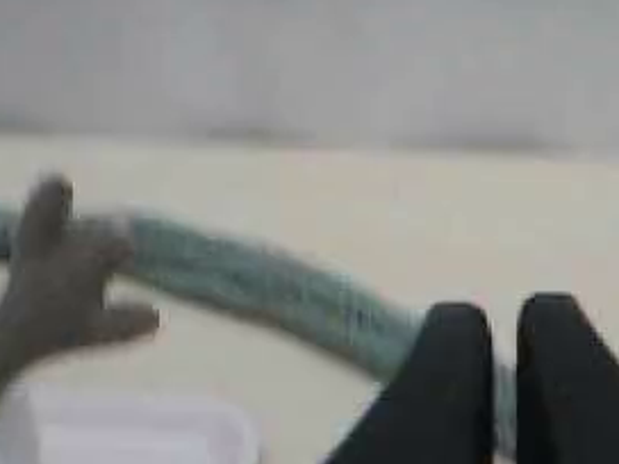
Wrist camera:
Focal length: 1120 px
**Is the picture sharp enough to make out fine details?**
No, the whole picture is blurry and low in detail.

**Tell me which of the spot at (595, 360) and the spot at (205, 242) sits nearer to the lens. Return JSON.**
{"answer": "spot at (595, 360)"}

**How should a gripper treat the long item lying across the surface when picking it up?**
It looks soft and flexible, so pinch it firmly and lift slowly, expecting it to sag or drape.

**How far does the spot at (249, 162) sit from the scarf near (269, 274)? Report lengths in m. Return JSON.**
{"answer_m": 0.133}

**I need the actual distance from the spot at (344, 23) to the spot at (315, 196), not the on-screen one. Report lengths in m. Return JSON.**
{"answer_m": 0.127}

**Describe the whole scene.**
A long greenish strip that looks like fabric lies across a pale cream surface, with a greyish area beyond it. A hand reaches over it from the left, and dark gripper fingers are at the lower right. Part of a white object with rounded corners shows at the lower left.

